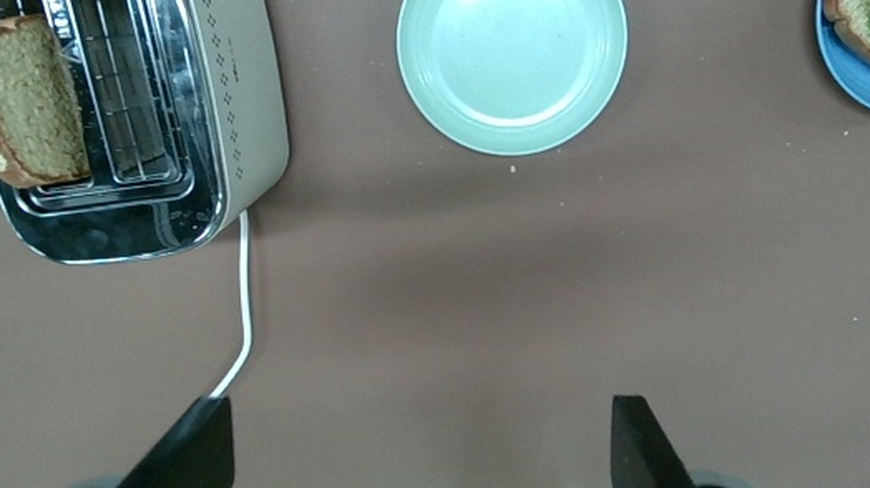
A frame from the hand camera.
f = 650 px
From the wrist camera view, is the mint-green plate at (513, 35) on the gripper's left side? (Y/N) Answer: N
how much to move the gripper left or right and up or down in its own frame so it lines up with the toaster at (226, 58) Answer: 15.6 cm to the left, 11.2 cm up
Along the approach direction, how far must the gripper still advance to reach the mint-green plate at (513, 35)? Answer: 42.1 cm
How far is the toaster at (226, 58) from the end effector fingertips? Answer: 35.0 cm
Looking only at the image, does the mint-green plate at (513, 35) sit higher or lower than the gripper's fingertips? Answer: Higher
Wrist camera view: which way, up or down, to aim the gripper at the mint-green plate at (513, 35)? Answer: Up
